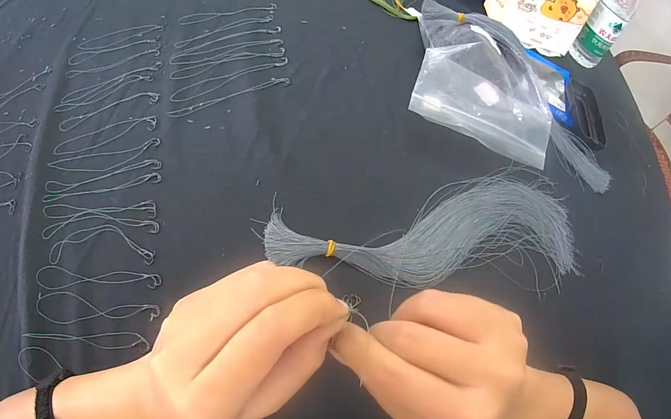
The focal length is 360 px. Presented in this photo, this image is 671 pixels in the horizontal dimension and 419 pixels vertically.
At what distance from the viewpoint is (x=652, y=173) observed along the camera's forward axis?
39.3 centimetres

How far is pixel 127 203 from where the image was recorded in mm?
290

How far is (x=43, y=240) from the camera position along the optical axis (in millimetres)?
260

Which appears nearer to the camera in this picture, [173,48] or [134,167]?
[134,167]

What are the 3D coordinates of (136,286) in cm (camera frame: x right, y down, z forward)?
(-16.4, 6.3, 26.2)

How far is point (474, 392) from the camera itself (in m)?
0.119

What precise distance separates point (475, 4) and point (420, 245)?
433 millimetres

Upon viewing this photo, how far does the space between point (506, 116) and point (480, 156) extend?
5.3 centimetres

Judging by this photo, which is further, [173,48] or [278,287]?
[173,48]

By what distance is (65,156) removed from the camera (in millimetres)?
296

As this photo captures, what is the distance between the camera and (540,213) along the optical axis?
33.7 centimetres

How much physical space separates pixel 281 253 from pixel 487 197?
0.677 ft

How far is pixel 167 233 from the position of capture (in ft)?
0.929

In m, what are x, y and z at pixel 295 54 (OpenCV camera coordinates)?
(-0.044, -0.177, 0.385)

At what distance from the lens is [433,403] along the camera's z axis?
0.121 metres

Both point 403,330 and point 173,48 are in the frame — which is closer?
point 403,330

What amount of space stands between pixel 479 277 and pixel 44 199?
428mm

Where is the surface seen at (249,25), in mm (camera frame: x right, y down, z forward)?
(-103, -228, 396)

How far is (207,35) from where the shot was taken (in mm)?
383

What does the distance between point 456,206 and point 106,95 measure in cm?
39.0

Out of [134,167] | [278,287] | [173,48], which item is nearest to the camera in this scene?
[278,287]

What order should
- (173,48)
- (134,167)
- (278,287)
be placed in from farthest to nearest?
(173,48) > (134,167) > (278,287)

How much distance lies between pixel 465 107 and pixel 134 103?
34.5cm
